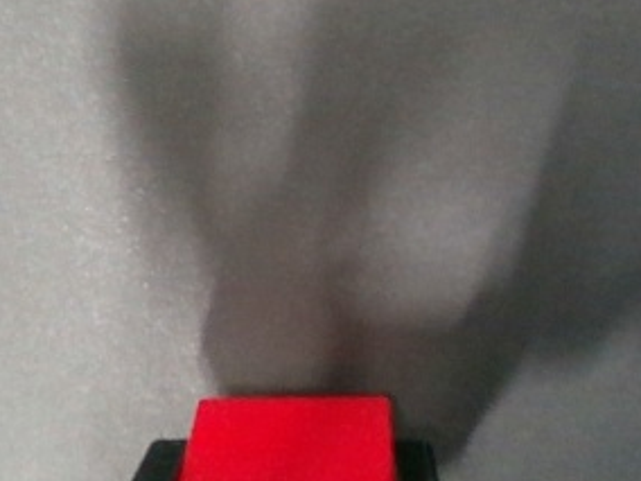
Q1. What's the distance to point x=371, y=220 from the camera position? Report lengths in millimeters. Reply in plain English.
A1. Point x=371, y=220 is at a depth of 142mm.

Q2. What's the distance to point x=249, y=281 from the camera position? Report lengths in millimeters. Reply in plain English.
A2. Point x=249, y=281 is at a depth of 151mm.

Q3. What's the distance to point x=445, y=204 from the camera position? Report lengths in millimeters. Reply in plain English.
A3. Point x=445, y=204 is at a depth of 139mm.

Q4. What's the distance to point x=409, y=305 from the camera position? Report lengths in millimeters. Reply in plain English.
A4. Point x=409, y=305 is at a depth of 150mm.

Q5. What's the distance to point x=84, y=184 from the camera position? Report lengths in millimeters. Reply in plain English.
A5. Point x=84, y=184 is at a depth of 145mm.

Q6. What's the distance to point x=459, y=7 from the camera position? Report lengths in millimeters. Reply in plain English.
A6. Point x=459, y=7 is at a depth of 123mm.

